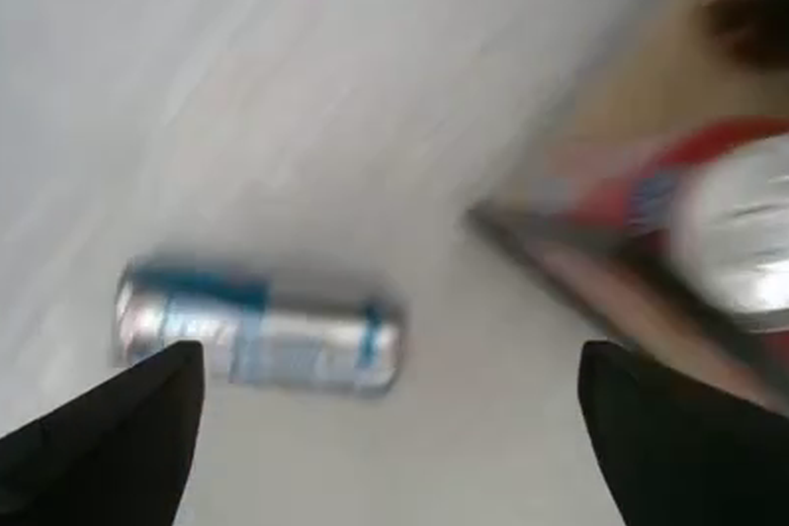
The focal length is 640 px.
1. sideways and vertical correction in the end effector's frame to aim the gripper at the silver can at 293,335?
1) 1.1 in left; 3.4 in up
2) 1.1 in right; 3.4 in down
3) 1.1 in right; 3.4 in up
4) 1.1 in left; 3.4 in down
4
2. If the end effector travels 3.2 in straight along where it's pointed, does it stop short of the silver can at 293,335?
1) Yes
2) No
1
